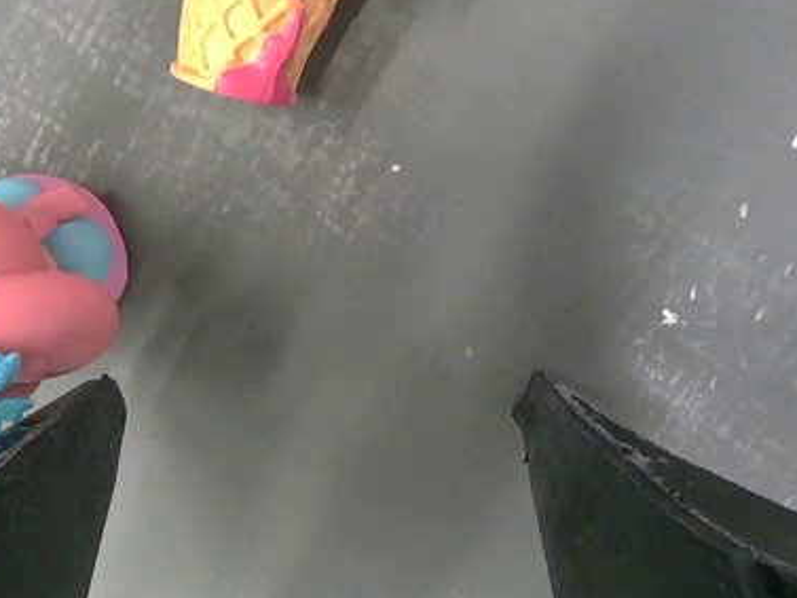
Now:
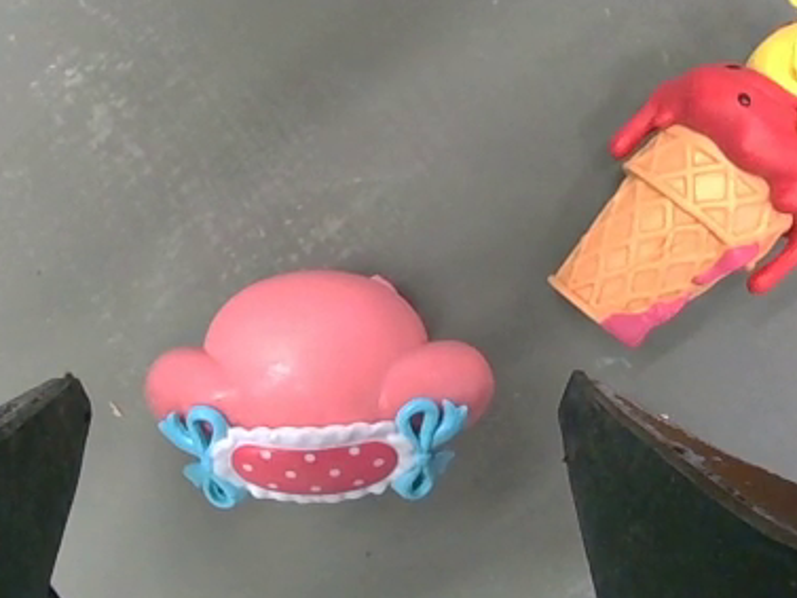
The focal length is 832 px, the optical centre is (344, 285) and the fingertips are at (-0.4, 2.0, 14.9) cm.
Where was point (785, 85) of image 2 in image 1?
out of view
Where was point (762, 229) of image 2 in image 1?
out of view
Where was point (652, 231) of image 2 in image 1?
out of view
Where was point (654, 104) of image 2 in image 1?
out of view
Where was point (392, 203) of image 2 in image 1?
[15, 59]
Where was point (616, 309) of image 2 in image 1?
[225, 67]
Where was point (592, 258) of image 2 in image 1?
[188, 20]
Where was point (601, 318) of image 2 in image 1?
[212, 84]
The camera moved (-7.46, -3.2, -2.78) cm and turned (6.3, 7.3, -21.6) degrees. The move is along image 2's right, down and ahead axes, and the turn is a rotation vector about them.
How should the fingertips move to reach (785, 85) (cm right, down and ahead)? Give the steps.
Match in image 1: out of view, so can't triangulate
Estimated depth ≈ 14.4 cm
Right of the camera = (x − centre x) × depth / focal length = (785 − 344) × 14.4 / 832 = 7.6 cm
Down from the camera = (y − centre y) × depth / focal length = (85 − 285) × 14.4 / 832 = -3.5 cm
Offset = (right, down, depth) − fingertips = (7.6, -3.5, 14.4) − (-0.4, 2.0, 14.9) = (8.0, -5.5, -0.5) cm
Is that point where the fingertips would close? no
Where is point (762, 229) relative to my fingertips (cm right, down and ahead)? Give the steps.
Match in image 1: out of view, so can't triangulate
Estimated depth ≈ 14.8 cm
Right of the camera = (x − centre x) × depth / focal length = (762 − 344) × 14.8 / 832 = 7.4 cm
Down from the camera = (y − centre y) × depth / focal length = (229 − 285) × 14.8 / 832 = -1.0 cm
Offset = (right, down, depth) − fingertips = (7.4, -1.0, 14.8) − (-0.4, 2.0, 14.9) = (7.8, -3.0, -0.1) cm
Is that point where the fingertips would close? no
